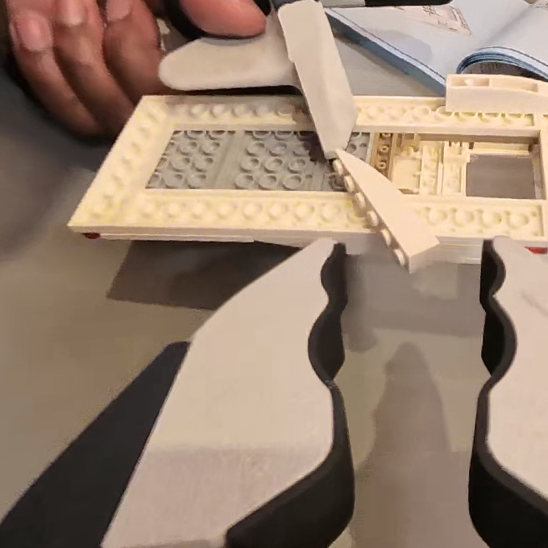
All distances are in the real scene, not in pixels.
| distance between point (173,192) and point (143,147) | 28 millimeters |
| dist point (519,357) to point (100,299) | 191 millimeters |
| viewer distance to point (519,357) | 81 millimeters |
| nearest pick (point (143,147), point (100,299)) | point (143,147) |
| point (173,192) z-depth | 184 millimeters |
